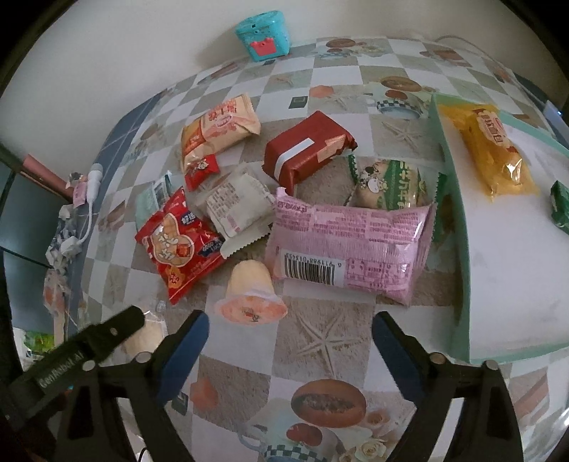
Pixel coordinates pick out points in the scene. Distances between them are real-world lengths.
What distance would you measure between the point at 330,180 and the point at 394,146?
0.071 metres

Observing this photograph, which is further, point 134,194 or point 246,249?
point 134,194

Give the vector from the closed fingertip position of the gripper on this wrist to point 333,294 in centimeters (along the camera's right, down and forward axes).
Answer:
(3.0, -0.6, 1.8)

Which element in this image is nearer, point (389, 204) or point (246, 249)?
point (389, 204)

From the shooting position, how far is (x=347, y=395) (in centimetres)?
12.2

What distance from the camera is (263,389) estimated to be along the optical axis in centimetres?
13.9

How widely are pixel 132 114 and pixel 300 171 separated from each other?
24.39 inches

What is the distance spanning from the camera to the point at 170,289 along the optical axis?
168mm

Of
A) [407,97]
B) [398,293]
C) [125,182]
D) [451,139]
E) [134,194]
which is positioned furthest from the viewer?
[125,182]

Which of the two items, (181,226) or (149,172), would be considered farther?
(149,172)

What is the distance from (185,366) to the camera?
7.6 centimetres

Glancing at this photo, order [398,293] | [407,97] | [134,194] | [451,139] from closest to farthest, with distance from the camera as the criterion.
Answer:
1. [398,293]
2. [451,139]
3. [407,97]
4. [134,194]

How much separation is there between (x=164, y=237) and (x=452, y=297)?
223mm

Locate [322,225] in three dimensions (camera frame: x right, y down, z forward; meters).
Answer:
(0.019, -0.013, 0.117)

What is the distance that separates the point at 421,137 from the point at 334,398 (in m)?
0.235

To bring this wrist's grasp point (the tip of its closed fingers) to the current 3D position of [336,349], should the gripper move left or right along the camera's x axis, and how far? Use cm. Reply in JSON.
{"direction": "right", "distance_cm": 3.1}

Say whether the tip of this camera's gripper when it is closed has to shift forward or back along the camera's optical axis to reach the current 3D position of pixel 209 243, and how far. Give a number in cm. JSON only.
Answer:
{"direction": "forward", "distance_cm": 4.0}

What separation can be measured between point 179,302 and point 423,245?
7.85 inches

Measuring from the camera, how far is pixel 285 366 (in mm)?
141

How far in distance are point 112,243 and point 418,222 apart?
36.0 centimetres

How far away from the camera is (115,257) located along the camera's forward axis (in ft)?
0.774

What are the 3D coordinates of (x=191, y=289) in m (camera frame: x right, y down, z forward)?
(-0.087, 0.035, 0.182)

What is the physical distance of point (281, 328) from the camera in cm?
15.0

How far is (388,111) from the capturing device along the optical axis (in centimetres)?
17.8

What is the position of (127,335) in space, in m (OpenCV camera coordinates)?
(-0.108, 0.057, 0.109)

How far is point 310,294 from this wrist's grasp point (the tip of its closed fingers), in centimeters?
2.7

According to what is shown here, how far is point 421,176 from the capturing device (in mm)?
148
